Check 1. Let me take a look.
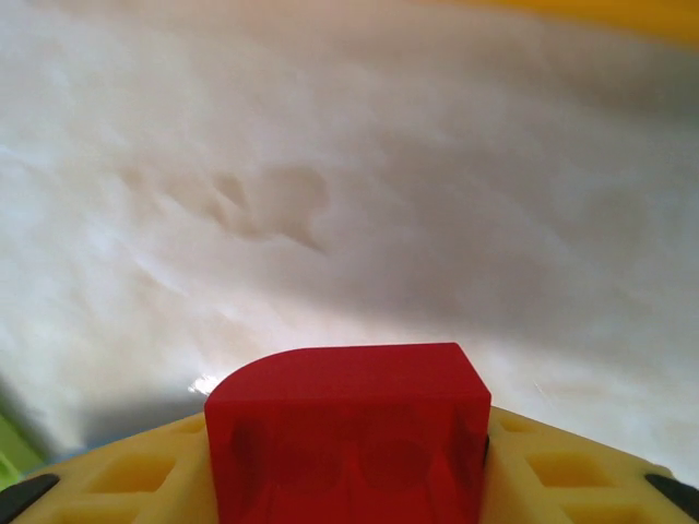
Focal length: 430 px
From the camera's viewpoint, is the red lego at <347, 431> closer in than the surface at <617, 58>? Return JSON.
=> {"answer": true}
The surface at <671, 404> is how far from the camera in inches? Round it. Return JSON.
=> {"answer_in": 5}
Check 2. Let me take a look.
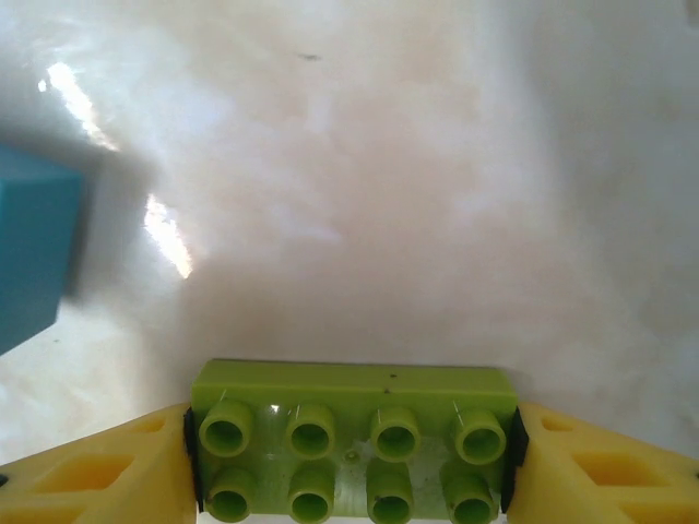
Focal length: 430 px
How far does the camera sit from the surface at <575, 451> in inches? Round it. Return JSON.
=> {"answer_in": 3}
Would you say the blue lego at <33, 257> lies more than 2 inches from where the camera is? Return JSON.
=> {"answer": true}
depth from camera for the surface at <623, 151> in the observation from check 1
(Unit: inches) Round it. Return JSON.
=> {"answer_in": 5}
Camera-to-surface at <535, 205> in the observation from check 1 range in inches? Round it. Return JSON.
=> {"answer_in": 5}
